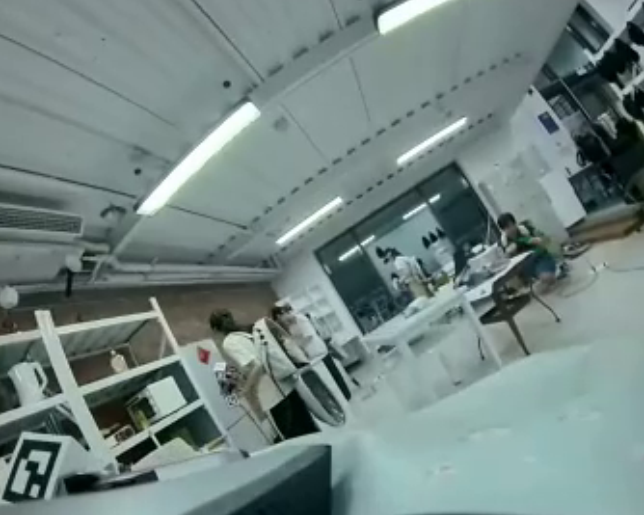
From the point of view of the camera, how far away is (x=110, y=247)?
2625 millimetres

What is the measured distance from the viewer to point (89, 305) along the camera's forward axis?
2515 millimetres

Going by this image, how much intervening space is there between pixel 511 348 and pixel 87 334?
3526mm

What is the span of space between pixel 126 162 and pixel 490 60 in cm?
438.1

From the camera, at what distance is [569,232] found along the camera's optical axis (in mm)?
4129

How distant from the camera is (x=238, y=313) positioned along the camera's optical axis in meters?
4.65

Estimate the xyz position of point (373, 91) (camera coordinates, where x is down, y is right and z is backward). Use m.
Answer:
(-1.840, 0.530, -3.018)

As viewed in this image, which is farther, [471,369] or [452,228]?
[452,228]

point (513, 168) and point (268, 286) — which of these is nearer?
point (513, 168)

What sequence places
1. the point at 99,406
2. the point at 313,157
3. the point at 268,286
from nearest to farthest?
the point at 99,406 → the point at 313,157 → the point at 268,286

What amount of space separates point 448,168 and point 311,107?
10.577 feet

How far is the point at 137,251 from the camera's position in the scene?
3306 mm

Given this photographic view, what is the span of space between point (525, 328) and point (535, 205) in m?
3.21

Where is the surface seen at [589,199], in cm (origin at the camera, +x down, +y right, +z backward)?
(-127.5, 493.7, -421.3)

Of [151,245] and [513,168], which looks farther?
[513,168]

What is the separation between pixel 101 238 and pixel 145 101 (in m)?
1.61

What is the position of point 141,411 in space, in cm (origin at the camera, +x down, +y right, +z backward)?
(111.1, -139.0, -182.5)

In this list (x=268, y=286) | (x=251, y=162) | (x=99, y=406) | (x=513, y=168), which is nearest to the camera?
(x=99, y=406)

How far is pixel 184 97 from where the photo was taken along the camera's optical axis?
196.4cm

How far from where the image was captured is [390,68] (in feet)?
9.06

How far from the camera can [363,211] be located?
5.14m

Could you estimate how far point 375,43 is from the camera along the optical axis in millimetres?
2350

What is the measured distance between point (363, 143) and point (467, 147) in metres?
2.40
